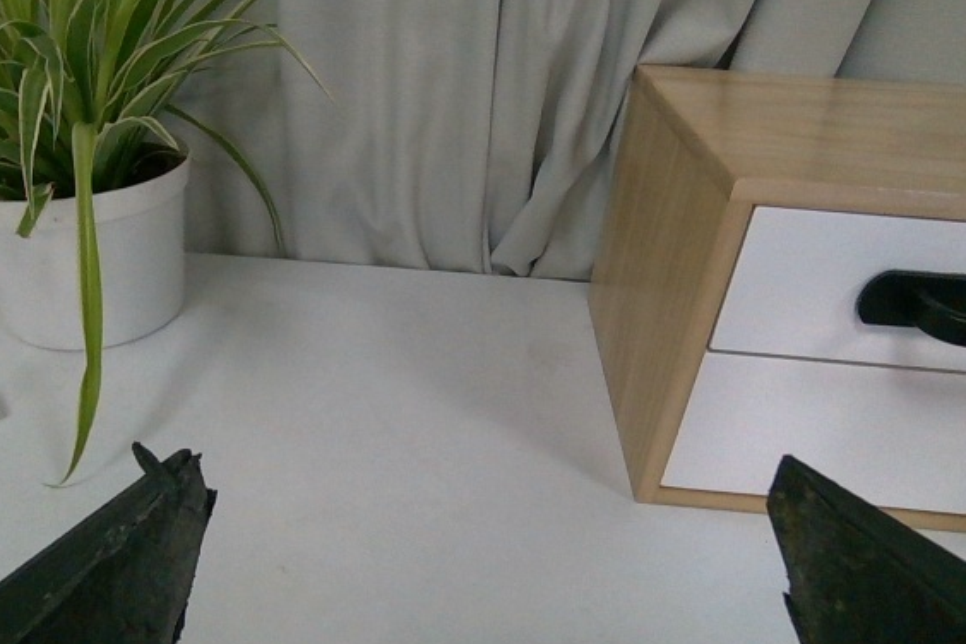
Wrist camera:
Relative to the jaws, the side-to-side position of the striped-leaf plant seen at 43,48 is 7.5 inches to the left.
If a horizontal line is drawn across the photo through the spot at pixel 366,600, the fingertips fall above it.
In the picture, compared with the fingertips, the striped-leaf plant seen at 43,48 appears higher.
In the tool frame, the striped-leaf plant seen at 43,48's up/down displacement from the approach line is 1.2 inches up.
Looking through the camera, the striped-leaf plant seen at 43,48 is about 13.0 inches away.
